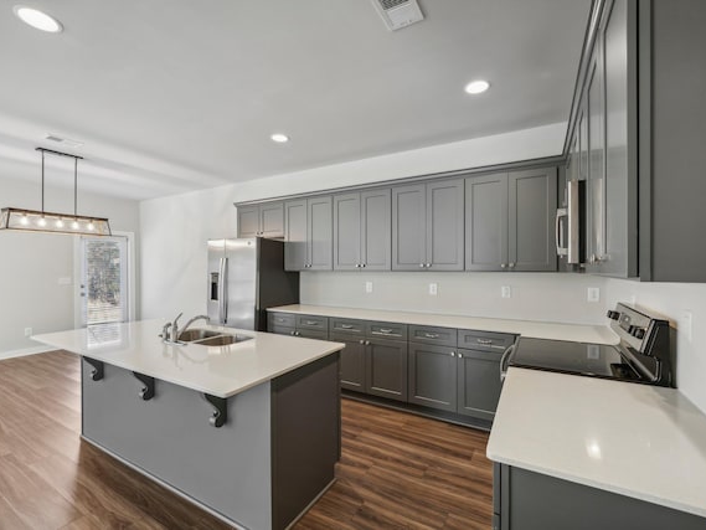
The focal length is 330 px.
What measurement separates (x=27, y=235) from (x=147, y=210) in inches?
67.2

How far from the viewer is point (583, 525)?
0.89 metres

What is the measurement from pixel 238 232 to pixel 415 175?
8.86 feet

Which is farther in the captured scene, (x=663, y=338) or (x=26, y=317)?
(x=26, y=317)

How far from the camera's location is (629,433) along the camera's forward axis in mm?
1023

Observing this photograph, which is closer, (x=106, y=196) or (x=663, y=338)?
(x=663, y=338)

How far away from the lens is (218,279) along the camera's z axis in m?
4.26

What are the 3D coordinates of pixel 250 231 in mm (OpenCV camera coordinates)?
(-1435, -470, 4659)

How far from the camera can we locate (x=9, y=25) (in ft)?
5.93

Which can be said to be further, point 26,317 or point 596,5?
point 26,317

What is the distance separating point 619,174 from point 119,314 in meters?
7.49

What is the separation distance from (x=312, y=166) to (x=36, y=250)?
15.2 ft

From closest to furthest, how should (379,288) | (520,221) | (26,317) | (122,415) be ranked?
(122,415), (520,221), (379,288), (26,317)

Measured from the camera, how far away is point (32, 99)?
8.51 ft

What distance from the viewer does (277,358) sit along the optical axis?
191 centimetres

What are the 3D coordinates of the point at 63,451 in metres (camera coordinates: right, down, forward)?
(-2.20, 1.42, 2.58)

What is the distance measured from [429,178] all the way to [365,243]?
98 cm

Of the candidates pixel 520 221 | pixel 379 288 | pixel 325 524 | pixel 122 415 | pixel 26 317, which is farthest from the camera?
pixel 26 317

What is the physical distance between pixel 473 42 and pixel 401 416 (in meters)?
2.97

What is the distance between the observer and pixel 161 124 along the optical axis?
301cm

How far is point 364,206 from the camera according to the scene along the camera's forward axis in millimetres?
3673

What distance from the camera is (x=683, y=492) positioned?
75cm

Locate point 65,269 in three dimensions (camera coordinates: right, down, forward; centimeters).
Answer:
(-477, 8, 561)
